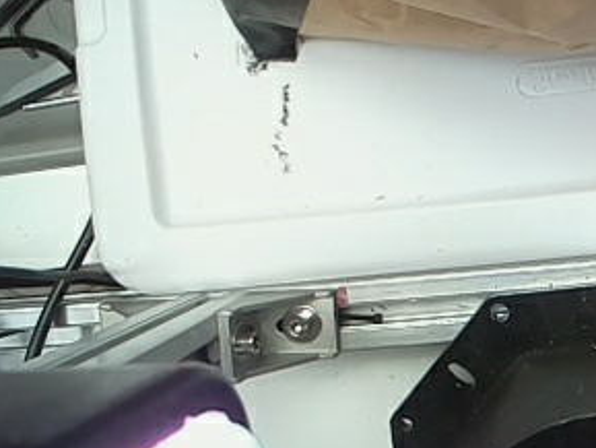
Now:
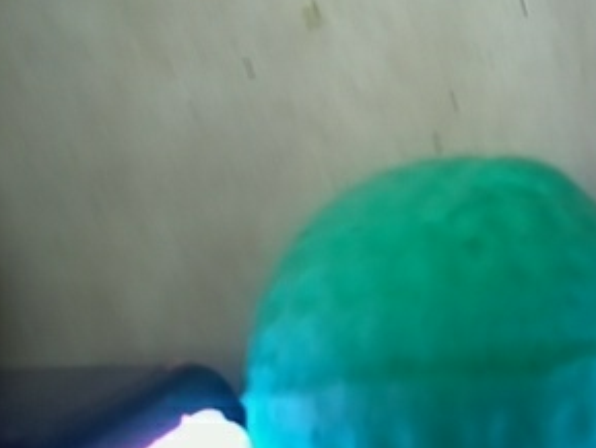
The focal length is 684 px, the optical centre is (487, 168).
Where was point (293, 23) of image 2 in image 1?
out of view
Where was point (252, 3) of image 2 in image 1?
out of view
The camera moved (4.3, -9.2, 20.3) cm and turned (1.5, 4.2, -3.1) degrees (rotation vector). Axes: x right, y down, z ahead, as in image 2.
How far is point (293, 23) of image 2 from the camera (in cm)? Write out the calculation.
In image 1: out of view, so can't triangulate
Depth ≈ 8.0 cm
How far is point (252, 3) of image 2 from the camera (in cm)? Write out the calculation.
In image 1: out of view, so can't triangulate
Depth ≈ 7.9 cm
